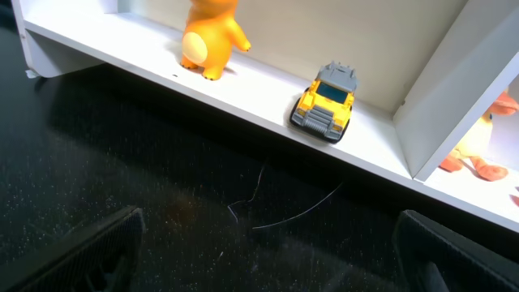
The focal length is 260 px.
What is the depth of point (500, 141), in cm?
37.9
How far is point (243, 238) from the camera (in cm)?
27.9
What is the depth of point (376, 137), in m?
0.357
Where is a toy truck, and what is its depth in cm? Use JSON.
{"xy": [321, 110], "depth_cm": 27.6}
